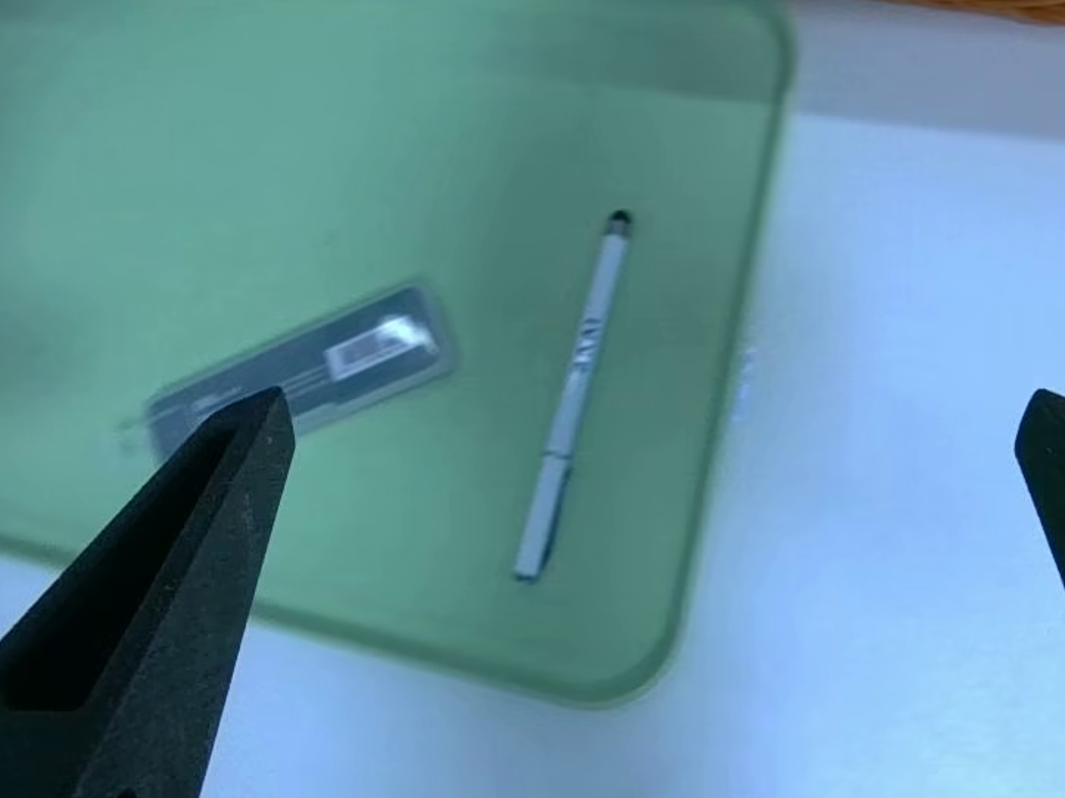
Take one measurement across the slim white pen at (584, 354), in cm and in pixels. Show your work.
Physical size ≈ 13.9 cm
Opposite edges: (526, 581), (622, 211)
Size in the image = √((622 − 526)² + (581 − 211)²) = 382 px
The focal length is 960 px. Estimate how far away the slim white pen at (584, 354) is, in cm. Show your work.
Distance from the camera = focal length × physical size / size in the image = 960 × 13.9 / 382 = 34.9 cm
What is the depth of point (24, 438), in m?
0.404
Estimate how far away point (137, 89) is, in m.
0.404
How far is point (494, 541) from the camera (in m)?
0.356
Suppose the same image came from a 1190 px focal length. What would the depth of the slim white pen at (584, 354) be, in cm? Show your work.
Distance from the camera = focal length × physical size / size in the image = 1190 × 13.9 / 382 = 43.3 cm
